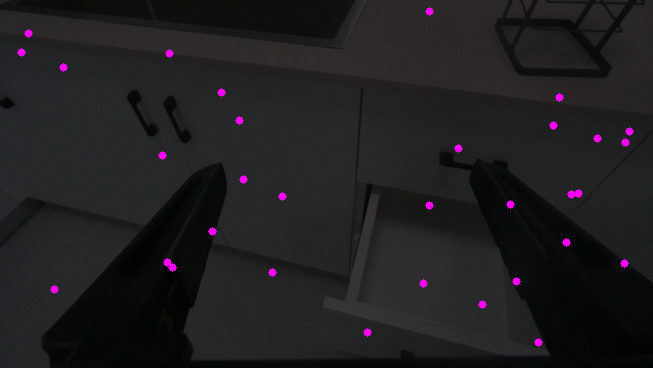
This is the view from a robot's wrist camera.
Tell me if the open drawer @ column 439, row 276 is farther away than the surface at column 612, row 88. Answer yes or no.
Yes.
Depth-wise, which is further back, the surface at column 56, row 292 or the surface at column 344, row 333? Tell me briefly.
The surface at column 56, row 292.
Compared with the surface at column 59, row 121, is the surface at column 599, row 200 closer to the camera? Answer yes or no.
Yes.
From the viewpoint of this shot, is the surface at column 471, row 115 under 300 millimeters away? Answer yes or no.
No.
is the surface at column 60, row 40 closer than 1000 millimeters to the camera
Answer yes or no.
Yes.
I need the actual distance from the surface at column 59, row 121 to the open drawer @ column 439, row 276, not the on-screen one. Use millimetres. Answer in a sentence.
My estimate is 908 millimeters.
